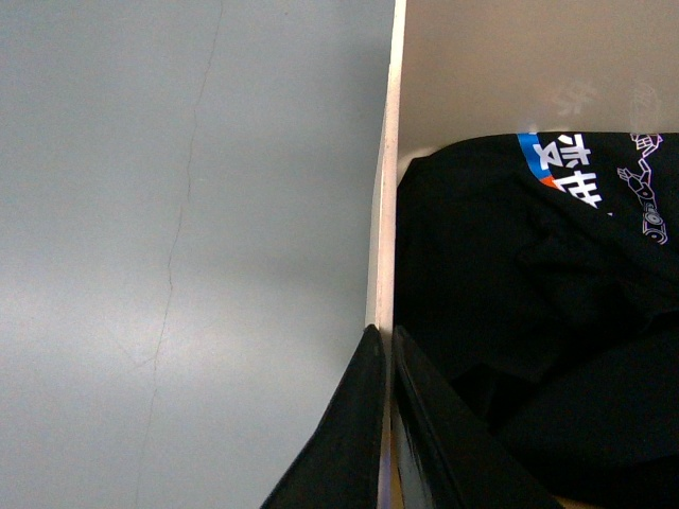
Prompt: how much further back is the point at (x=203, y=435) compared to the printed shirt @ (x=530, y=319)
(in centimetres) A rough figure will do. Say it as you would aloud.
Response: Four centimetres.

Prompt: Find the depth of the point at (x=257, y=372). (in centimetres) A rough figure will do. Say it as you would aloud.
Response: Thirty centimetres.

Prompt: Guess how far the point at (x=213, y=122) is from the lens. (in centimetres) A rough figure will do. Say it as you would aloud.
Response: Thirty-four centimetres.

